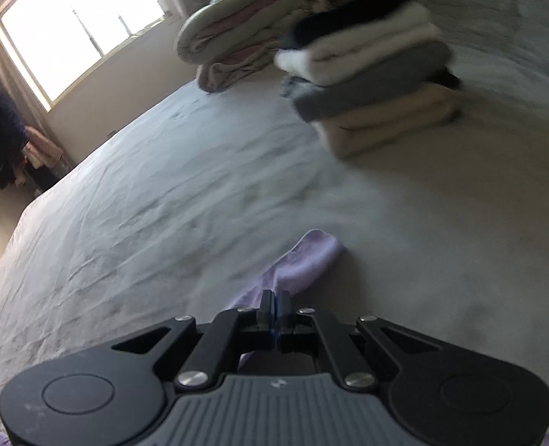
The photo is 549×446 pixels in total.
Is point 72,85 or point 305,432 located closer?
point 305,432

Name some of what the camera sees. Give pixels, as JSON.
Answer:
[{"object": "sleeve", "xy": [305, 261]}, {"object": "window", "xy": [80, 24]}]

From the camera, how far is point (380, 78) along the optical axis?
0.902ft

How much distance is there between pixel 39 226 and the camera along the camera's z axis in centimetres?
91.1

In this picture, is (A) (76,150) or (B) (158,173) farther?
(A) (76,150)

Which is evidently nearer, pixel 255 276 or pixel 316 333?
pixel 316 333

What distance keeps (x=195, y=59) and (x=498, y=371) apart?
3.187 feet

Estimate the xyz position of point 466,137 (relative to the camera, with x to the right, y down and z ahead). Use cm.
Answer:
(22.6, -10.2, 26.9)

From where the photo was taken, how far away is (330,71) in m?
0.27

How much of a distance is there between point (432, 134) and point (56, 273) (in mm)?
759

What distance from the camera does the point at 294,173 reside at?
0.36 metres

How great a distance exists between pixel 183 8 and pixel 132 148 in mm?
1607

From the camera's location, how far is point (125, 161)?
0.78 metres

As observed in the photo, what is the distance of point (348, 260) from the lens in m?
0.24

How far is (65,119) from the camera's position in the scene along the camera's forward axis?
1.96 m

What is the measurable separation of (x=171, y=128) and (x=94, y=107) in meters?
1.94

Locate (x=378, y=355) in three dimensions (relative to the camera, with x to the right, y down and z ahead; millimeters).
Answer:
(30, 39, 73)

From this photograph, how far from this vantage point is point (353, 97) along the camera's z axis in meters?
0.29
